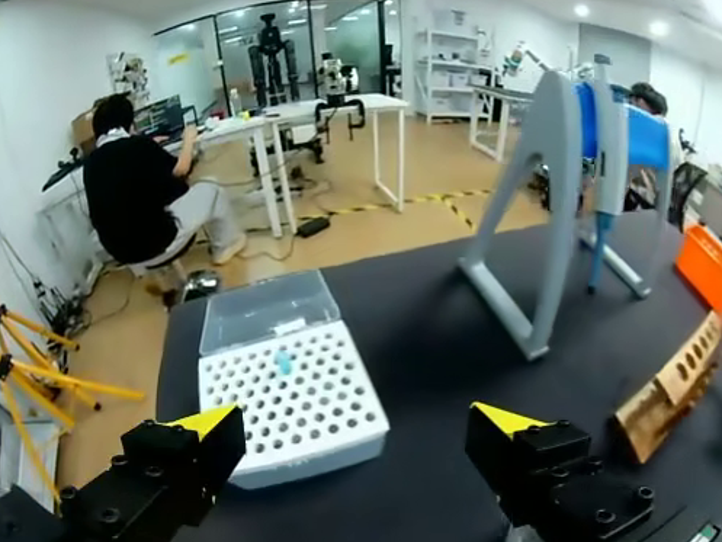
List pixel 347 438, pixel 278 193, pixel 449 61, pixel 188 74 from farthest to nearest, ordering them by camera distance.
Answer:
pixel 188 74 → pixel 449 61 → pixel 278 193 → pixel 347 438

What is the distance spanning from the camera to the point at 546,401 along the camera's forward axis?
247 millimetres

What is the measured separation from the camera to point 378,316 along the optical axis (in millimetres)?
344

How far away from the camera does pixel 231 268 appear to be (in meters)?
1.676

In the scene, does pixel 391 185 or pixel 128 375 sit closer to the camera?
pixel 128 375

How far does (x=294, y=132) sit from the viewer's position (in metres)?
2.837

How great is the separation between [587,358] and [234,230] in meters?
1.723

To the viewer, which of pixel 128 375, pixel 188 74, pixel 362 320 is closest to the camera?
pixel 362 320

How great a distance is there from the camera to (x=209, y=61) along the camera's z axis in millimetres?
3935

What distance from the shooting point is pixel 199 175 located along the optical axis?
298.2cm

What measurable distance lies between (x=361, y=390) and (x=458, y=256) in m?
0.276

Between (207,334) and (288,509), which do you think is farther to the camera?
(207,334)

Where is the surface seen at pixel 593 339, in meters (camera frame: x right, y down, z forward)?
(0.292, 0.078, 0.300)

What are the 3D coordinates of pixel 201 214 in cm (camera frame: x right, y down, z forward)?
(-73.7, -27.5, 128.3)

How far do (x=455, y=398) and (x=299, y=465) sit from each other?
154 millimetres

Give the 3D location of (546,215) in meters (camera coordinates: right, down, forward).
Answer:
(1.411, -0.445, 2.024)

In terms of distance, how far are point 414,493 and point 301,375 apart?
133 millimetres

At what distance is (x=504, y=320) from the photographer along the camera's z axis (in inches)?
12.59

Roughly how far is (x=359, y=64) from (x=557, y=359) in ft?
19.316

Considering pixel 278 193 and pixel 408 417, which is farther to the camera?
pixel 278 193

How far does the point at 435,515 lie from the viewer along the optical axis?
180 millimetres

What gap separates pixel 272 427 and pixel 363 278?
240 millimetres

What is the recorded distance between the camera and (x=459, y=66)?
3697mm
